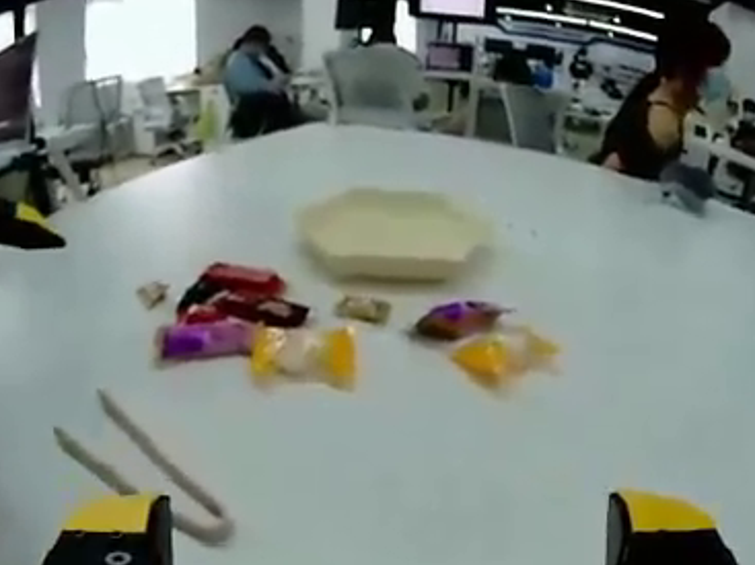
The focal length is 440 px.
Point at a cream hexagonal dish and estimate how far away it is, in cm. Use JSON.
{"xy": [404, 235], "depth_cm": 48.9}
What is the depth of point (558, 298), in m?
0.399
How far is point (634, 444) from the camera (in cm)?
24.2
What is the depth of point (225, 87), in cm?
245.4
